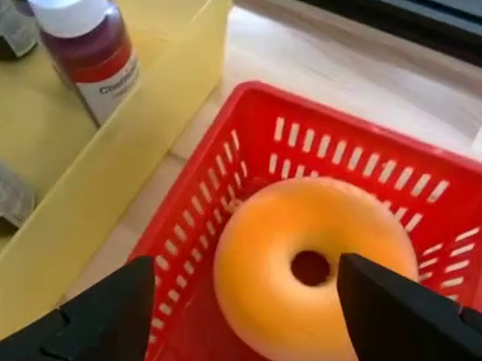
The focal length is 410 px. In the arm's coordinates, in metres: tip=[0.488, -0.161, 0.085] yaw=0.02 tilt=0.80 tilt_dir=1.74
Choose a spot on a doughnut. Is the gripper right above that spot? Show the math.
Doughnut: pixel (316, 285)
Going straight down, the gripper lands at: (268, 315)
Offset right in the picture: about 0.020 m
Offset up in the picture: about 0.015 m
Picture right, in the arm's axes = (cos(yaw), sin(yaw)) = (cos(0.02), sin(0.02)) = (1.000, 0.020)
Picture up, in the arm's axes = (-sin(yaw), cos(yaw)) = (-0.020, 1.000)
Move = offset right * picture right + offset up * picture up = 0.020 * (1.000, 0.020) + 0.015 * (-0.020, 1.000) = (0.020, 0.015) m
New position = tip + move = (0.488, -0.161) + (0.020, 0.015) = (0.508, -0.146) m
Length of the move = sqrt(0.020^2 + 0.015^2) = 0.025 m
Lined up (within 0.02 m)? 0.025 >= 0.02, so no
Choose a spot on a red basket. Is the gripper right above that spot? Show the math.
Red basket: pixel (448, 254)
Going straight down, the gripper lands at: (268, 315)
Offset right in the picture: about 0.072 m
Offset up in the picture: about 0.022 m
Picture right, in the arm's axes = (cos(yaw), sin(yaw)) = (cos(0.02), sin(0.02)) = (1.000, 0.020)
Picture up, in the arm's axes = (-sin(yaw), cos(yaw)) = (-0.020, 1.000)
Move = offset right * picture right + offset up * picture up = 0.072 * (1.000, 0.020) + 0.022 * (-0.020, 1.000) = (0.072, 0.023) m
New position = tip + move = (0.488, -0.161) + (0.072, 0.023) = (0.560, -0.138) m
Length of the move = sqrt(0.072^2 + 0.023^2) = 0.076 m
Lined up (within 0.02 m)? 0.076 >= 0.02, so no
